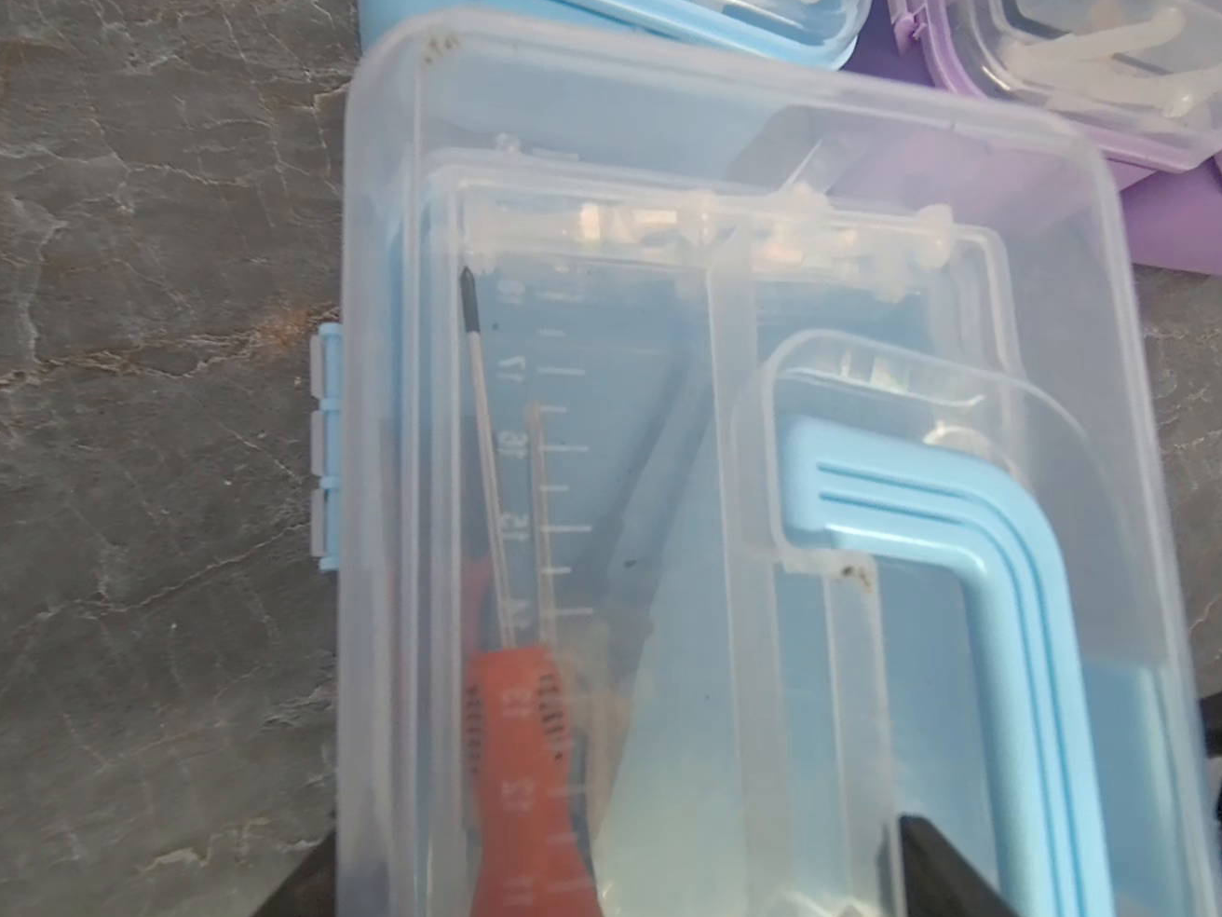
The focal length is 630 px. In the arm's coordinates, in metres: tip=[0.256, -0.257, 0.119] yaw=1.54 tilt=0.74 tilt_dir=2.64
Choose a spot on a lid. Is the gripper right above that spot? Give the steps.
Lid: at (1150, 43)
Going straight down, the gripper lands at: (479, 738)
Offset right in the image ≈ 0.207 m
Offset up in the image ≈ 0.217 m
Image right, in the arm's axes = (cos(yaw), sin(yaw)) = (cos(1.54), sin(1.54)) = (0.031, 1.000)
Image up, in the arm's axes = (-sin(yaw), cos(yaw)) = (-1.000, 0.031)
Move = offset right · image right + offset up · image up = 0.207 · (0.031, 1.000) + 0.217 · (-1.000, 0.031) = (-0.211, 0.214) m
Target = tip + move = (0.256, -0.257) + (-0.211, 0.214) = (0.045, -0.043) m
Distance to move = √((-0.211)² + 0.214²) = 0.301 m
Lined up (within 0.02 m)? 0.301 ≥ 0.02, so no
